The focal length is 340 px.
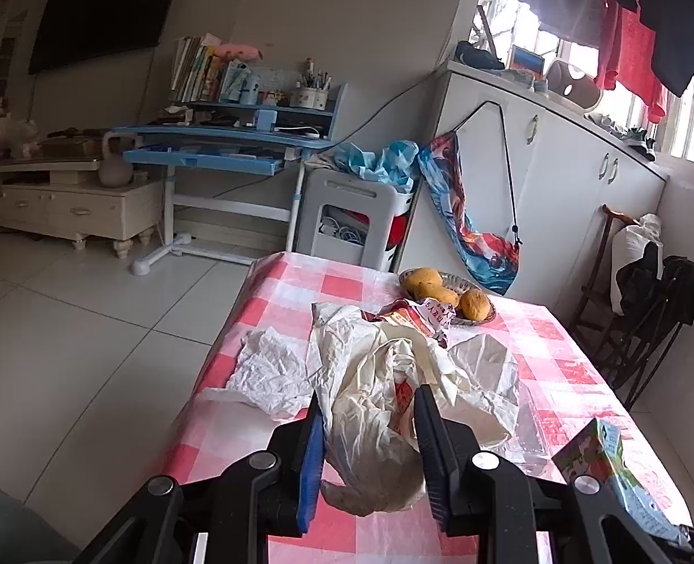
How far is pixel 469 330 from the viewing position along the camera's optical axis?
1.445 feet

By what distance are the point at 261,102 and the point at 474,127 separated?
0.863m

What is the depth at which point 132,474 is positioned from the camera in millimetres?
510

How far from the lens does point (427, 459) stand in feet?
0.265

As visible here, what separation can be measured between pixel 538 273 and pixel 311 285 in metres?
1.240

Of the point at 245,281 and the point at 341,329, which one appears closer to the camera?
the point at 341,329

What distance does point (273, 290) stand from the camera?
0.424 meters

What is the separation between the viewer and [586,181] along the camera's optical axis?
114.9 cm

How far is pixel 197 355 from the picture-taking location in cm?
89.2

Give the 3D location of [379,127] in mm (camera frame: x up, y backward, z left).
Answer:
(663, -1362, -131)

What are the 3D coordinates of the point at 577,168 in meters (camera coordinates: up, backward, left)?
(0.490, -1.134, -0.936)

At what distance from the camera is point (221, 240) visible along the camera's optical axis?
1598 millimetres

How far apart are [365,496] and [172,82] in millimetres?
1562

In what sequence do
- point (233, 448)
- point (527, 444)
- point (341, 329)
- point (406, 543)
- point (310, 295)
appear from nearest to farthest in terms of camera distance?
point (341, 329) < point (406, 543) < point (233, 448) < point (527, 444) < point (310, 295)

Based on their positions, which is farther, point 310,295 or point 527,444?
point 310,295

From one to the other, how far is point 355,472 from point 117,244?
1544mm

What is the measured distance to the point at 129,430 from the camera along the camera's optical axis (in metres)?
0.602

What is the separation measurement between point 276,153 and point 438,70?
78.2cm

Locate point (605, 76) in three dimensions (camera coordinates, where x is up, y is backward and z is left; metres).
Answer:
(0.881, -0.917, -1.027)

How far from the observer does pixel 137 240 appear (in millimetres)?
1416

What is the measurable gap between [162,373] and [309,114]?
1075 millimetres

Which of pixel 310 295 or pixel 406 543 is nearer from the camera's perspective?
pixel 406 543

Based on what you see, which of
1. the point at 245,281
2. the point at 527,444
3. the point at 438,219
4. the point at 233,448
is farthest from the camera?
the point at 438,219
